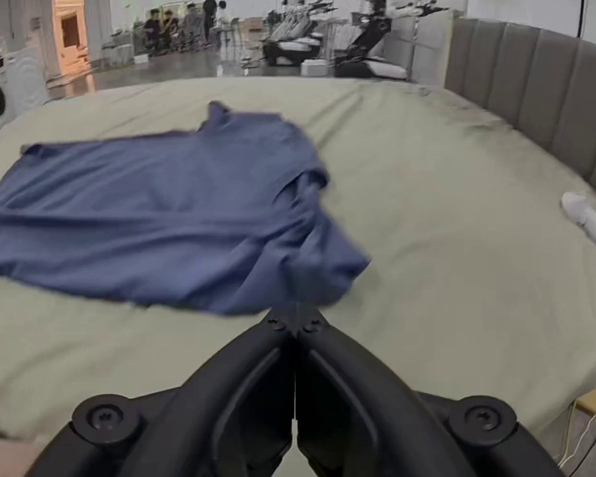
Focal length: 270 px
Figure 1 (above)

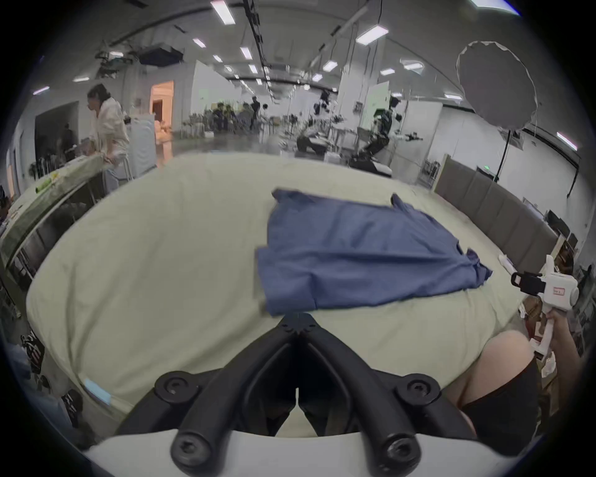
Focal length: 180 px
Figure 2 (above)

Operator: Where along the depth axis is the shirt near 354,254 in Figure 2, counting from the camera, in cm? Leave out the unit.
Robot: 32.0
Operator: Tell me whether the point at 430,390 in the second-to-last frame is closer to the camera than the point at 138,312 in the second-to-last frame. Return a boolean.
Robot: true
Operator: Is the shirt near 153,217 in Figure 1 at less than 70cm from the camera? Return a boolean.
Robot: true
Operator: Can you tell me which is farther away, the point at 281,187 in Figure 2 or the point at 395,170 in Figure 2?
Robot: point at 395,170 in Figure 2
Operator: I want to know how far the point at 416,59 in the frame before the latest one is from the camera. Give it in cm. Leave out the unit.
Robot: 265.2
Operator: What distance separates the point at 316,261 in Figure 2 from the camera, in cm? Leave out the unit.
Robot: 30.0
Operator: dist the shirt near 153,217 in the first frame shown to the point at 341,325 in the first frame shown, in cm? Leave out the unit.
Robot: 24.2
